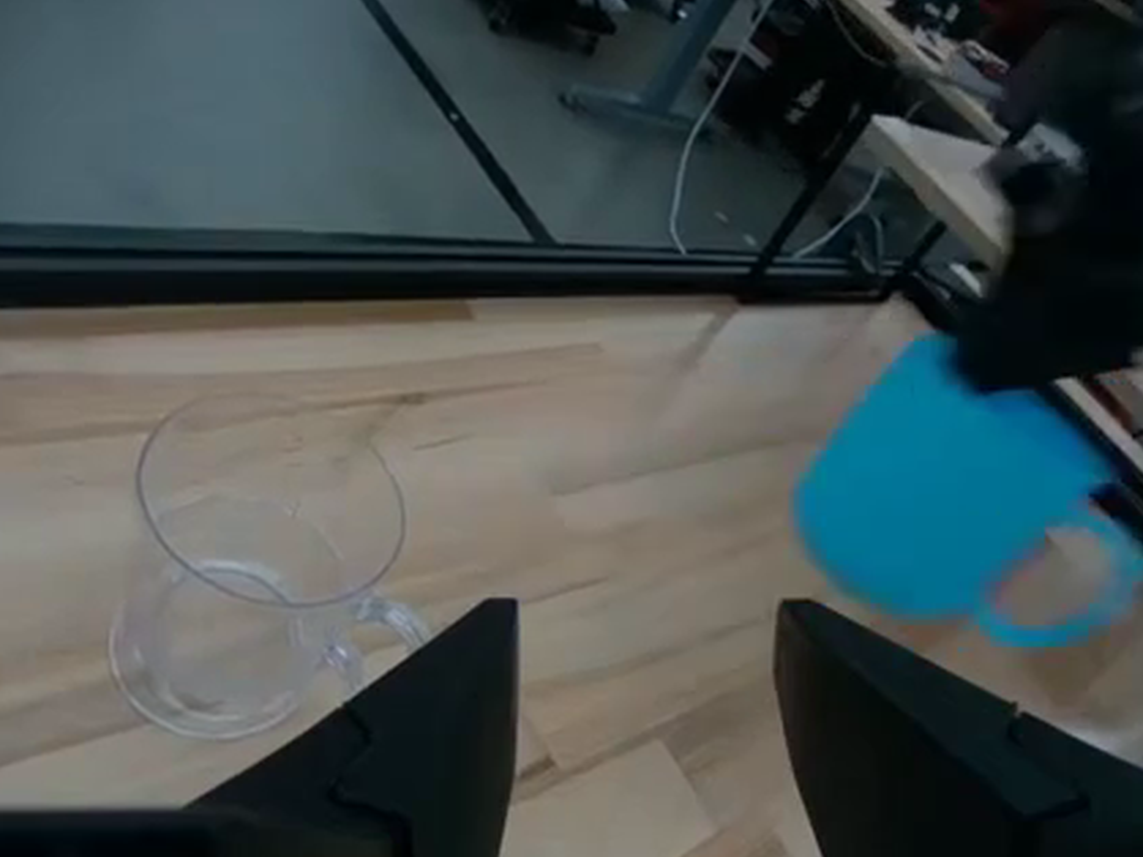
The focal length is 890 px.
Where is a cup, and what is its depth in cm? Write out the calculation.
Position in the image: (265, 481)
Endpoints: (130, 583), (403, 534)
Size in the image = √((403 - 130)² + (583 - 534)²) = 277 px
Physical size ≈ 10.3 cm
Distance from the camera = focal length × physical size / size in the image = 890 × 10.3 / 277 = 33.1 cm
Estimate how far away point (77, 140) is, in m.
1.670
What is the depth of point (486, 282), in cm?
48.8
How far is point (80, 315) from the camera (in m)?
0.353
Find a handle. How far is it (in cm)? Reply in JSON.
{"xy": [1130, 566], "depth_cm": 66.6}
